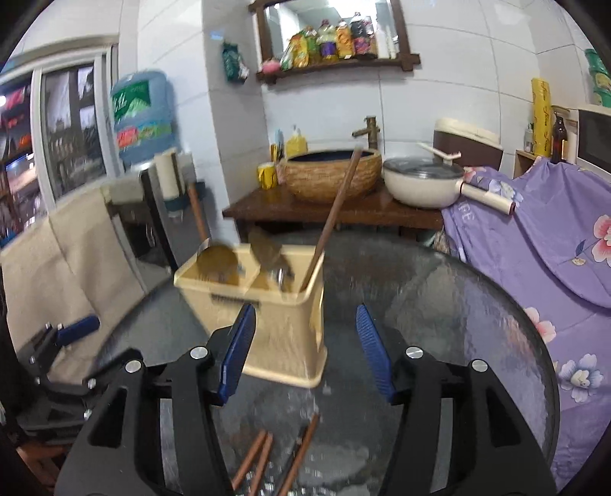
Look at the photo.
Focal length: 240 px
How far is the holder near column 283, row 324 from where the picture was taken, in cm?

19.3

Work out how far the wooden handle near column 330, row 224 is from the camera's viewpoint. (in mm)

206

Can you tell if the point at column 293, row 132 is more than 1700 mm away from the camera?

no

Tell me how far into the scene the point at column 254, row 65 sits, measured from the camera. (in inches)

36.2

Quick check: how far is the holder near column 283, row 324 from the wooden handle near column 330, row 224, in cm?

9.7

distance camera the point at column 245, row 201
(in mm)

954

